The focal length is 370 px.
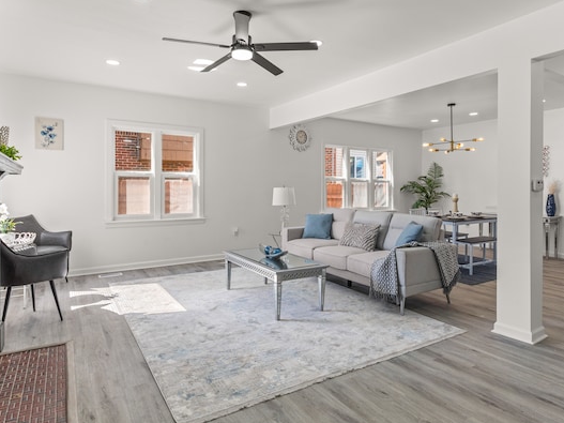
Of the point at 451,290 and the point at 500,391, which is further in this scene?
the point at 451,290

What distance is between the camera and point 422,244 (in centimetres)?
390

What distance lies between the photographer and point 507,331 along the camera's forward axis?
314 cm

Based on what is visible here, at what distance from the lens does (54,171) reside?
4945 mm

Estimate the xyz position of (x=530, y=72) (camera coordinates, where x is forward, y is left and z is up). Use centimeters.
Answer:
(306, -196, 110)

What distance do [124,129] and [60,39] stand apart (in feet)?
6.46

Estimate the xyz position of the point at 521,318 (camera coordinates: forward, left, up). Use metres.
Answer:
(3.09, -1.93, -0.87)

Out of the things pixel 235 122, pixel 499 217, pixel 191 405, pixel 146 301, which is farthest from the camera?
pixel 235 122

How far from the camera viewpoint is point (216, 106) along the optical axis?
20.7 feet

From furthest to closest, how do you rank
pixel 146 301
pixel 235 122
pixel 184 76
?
1. pixel 235 122
2. pixel 184 76
3. pixel 146 301

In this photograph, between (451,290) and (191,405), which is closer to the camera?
(191,405)

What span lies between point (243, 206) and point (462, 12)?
436 centimetres

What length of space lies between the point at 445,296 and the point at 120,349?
3.35 m

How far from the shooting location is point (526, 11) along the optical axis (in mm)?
3120

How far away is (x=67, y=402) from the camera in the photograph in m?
2.02

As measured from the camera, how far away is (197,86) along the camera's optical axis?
5.29 meters

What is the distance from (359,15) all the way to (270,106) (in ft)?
11.7

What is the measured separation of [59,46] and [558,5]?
14.8 feet

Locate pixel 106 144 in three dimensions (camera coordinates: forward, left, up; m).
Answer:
(5.31, 2.57, 0.98)

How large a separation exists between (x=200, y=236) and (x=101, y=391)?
408 centimetres

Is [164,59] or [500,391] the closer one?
[500,391]

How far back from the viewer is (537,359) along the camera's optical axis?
8.95 ft

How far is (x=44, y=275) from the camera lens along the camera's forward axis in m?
3.19
